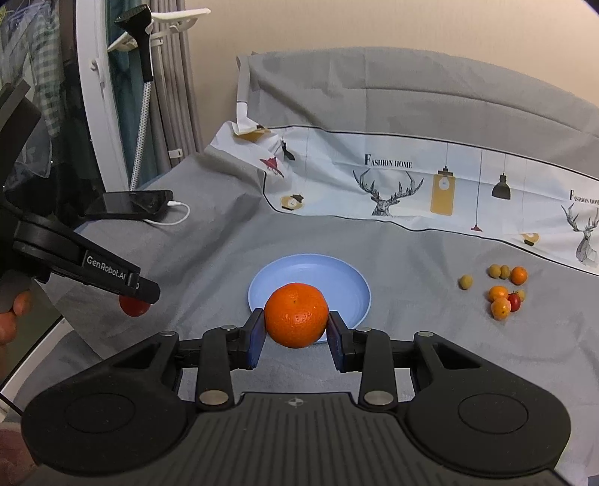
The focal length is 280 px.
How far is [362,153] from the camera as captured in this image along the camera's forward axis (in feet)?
2.206

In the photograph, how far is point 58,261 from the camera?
4.17 inches

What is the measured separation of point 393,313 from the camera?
428 mm

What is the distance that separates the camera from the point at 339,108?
645 millimetres

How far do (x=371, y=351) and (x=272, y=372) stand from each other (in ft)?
0.994

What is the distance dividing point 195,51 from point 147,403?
1.199 m

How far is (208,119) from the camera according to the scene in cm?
101.2

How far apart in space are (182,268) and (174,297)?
5.1 cm

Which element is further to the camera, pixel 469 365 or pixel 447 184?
pixel 447 184

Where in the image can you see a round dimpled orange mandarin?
(296, 314)

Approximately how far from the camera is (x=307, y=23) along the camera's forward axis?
0.679 metres

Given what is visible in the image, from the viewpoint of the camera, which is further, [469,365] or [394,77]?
[394,77]

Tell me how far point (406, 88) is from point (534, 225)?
1.556 ft

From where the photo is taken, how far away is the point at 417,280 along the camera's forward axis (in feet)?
1.581

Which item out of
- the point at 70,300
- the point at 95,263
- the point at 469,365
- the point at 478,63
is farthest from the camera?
the point at 478,63

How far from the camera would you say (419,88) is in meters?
0.559

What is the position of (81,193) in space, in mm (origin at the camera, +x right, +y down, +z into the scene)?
(-1270, -343, 1277)

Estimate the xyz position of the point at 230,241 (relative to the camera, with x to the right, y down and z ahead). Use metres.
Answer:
(-0.140, -0.022, 0.575)
